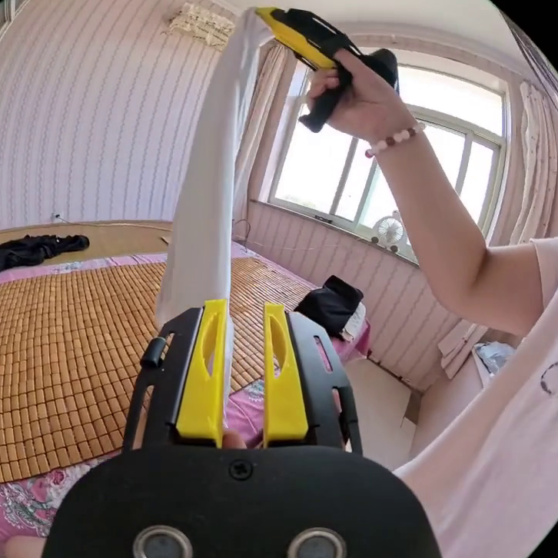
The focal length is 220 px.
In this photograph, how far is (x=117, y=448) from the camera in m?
0.23

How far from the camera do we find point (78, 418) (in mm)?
230

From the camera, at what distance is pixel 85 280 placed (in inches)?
24.55

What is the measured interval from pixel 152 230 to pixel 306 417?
66.39 inches

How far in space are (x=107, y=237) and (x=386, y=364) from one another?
86.74 inches

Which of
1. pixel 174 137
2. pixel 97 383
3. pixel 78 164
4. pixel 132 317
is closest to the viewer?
pixel 97 383

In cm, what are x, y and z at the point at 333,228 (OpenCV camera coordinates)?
(45.0, -41.0, 173.3)

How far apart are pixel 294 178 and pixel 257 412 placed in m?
2.12

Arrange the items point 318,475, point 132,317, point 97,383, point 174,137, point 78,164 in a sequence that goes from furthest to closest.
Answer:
point 174,137, point 78,164, point 132,317, point 97,383, point 318,475

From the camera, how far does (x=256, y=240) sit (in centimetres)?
219.7

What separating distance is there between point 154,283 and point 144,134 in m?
1.51

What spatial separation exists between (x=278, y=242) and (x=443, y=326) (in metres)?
1.54

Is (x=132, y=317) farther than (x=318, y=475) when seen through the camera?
Yes

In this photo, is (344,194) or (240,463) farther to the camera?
(344,194)

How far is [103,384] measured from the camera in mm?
321

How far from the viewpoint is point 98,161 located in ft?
3.89

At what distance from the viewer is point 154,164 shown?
1.57 meters

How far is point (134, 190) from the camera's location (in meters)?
1.53

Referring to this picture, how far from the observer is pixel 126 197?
4.898ft

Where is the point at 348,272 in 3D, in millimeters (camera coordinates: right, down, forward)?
(549, -57, 1681)

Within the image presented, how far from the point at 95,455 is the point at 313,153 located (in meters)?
2.39

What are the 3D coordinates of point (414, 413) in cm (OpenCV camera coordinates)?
(99.5, 90.3, 118.8)

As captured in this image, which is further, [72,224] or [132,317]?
[72,224]
